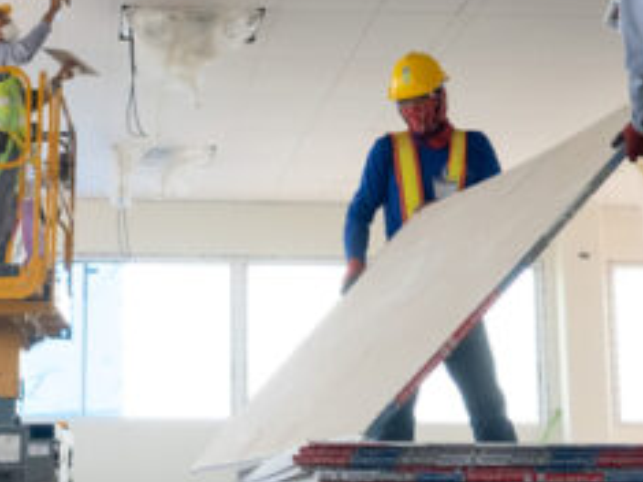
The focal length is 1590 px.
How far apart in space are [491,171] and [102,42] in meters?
5.56

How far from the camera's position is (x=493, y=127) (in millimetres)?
12601

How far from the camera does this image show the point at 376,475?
3.21m

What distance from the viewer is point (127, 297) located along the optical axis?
15.5m

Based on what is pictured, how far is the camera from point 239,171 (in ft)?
46.9

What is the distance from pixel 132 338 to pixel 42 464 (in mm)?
7376

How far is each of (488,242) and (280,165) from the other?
10.2 metres

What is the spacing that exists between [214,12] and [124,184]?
3942mm

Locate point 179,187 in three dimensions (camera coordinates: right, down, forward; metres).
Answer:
(-1.30, -0.49, 14.55)

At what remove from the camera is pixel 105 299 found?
50.9 ft

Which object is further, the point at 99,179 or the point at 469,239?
the point at 99,179

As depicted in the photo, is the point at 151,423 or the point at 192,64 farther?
the point at 151,423

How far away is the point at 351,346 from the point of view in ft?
14.2

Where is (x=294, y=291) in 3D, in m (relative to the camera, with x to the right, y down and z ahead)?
(-0.27, 0.50, 15.76)

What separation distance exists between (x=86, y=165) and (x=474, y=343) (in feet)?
31.8

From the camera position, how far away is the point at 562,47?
34.4 ft

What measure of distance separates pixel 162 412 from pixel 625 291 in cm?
482

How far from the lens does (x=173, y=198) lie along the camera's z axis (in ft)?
51.0

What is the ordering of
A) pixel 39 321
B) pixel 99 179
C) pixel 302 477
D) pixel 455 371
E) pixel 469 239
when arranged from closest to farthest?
pixel 302 477 → pixel 469 239 → pixel 455 371 → pixel 39 321 → pixel 99 179

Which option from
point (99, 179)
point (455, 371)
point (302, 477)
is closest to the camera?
point (302, 477)

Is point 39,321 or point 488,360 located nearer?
point 488,360

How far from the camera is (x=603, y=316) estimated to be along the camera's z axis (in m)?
15.9

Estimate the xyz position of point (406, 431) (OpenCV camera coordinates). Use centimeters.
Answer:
(26, 57, 480)
